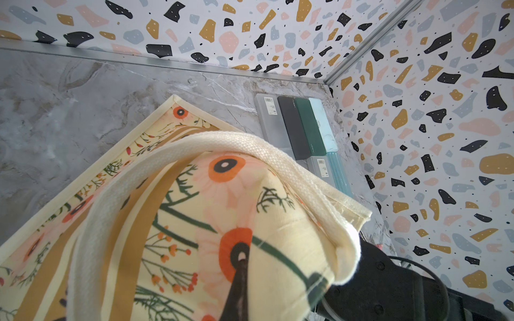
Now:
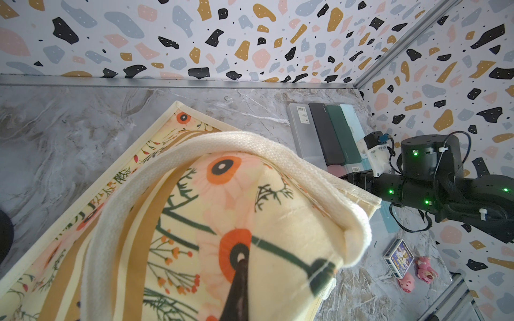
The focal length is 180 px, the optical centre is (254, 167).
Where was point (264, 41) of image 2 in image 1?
[231, 23]
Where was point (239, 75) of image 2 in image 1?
[206, 58]
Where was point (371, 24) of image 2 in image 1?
[339, 19]
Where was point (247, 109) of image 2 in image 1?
[212, 95]
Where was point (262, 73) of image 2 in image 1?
[231, 58]
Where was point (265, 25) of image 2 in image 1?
[231, 5]
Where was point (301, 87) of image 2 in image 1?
[272, 78]
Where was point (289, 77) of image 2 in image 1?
[260, 66]
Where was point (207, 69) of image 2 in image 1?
[169, 47]
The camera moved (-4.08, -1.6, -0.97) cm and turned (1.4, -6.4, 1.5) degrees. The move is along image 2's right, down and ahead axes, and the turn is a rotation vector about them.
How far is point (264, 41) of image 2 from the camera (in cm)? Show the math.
In image 1: (231, 23)
Lens distortion: small, but non-square pixels can throw off triangulation
Depth by eye ≈ 46.2 cm
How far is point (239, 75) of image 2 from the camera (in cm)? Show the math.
In image 1: (206, 58)
Lens distortion: small, but non-square pixels can throw off triangulation
Depth by eye ≈ 53.8 cm
